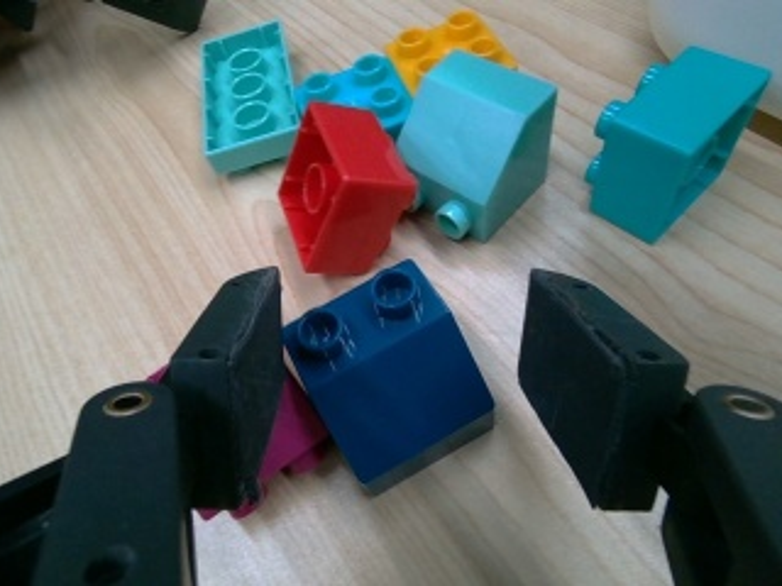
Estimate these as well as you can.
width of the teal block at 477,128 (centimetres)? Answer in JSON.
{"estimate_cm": 4.0}
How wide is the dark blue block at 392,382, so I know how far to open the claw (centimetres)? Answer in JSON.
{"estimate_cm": 3.0}
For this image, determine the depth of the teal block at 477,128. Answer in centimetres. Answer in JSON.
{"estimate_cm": 12.9}
